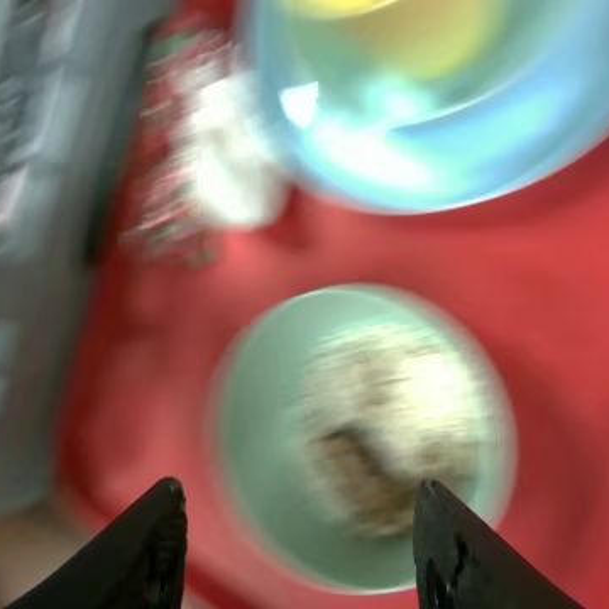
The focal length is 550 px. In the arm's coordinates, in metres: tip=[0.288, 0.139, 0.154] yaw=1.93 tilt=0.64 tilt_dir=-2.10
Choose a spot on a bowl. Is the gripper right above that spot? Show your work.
Bowl: at (351, 564)
Going straight down, the gripper lands at: (448, 405)
Offset right in the picture ≈ -0.038 m
Offset up in the picture ≈ -0.068 m
Picture right, in the arm's axes = (cos(yaw), sin(yaw)) = (cos(1.93), sin(1.93)) = (-0.352, 0.936)
Picture up, in the arm's axes = (-sin(yaw), cos(yaw)) = (-0.936, -0.352)
Move = offset right × picture right + offset up × picture up = -0.038 × (-0.352, 0.936) + (-0.068) × (-0.936, -0.352) = (0.077, -0.012) m
New position = tip + move = (0.288, 0.139) + (0.077, -0.012) = (0.365, 0.127) m
Distance to move = √(0.077² + (-0.012)²) = 0.078 m
Lined up (within 0.02 m)? 0.078 ≥ 0.02, so no
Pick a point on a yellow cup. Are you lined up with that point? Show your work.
Yellow cup: at (423, 36)
Going straight down, the gripper lands at: (448, 405)
Offset right in the picture ≈ 0.002 m
Offset up in the picture ≈ 0.130 m
Picture right, in the arm's axes = (cos(yaw), sin(yaw)) = (cos(1.93), sin(1.93)) = (-0.352, 0.936)
Picture up, in the arm's axes = (-sin(yaw), cos(yaw)) = (-0.936, -0.352)
Move = offset right × picture right + offset up × picture up = 0.002 × (-0.352, 0.936) + 0.130 × (-0.936, -0.352) = (-0.122, -0.044) m
New position = tip + move = (0.288, 0.139) + (-0.122, -0.044) = (0.166, 0.095) m
Distance to move = √((-0.122)² + (-0.044)²) = 0.130 m
Lined up (within 0.02 m)? 0.130 ≥ 0.02, so no
